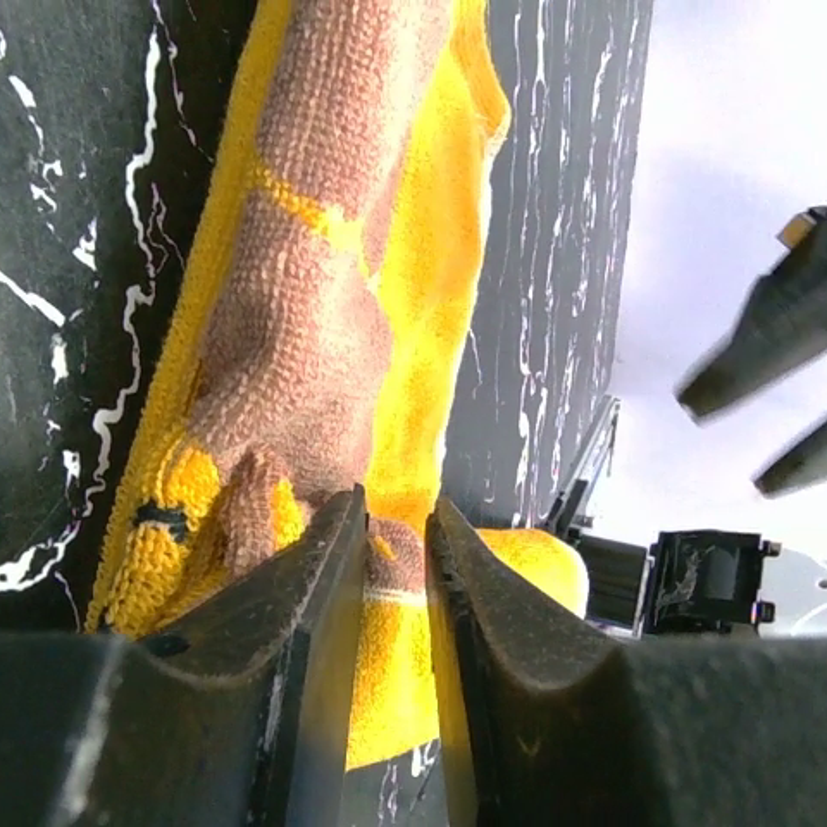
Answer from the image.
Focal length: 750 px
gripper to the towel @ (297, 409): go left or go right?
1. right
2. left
2
